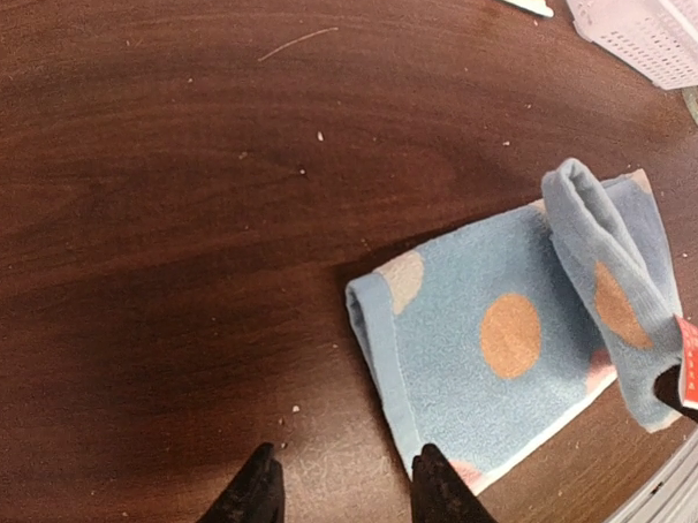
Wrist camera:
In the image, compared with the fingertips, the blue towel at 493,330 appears higher.
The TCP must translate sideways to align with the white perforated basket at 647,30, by 28.1 cm to the right.
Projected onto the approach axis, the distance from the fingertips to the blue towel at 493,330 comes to 9.4 cm.
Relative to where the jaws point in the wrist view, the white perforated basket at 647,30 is 18.4 cm up.
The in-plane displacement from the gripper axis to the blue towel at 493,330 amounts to 7.5 cm to the right and 2.3 cm down.
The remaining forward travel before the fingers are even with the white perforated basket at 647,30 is 24.7 cm.
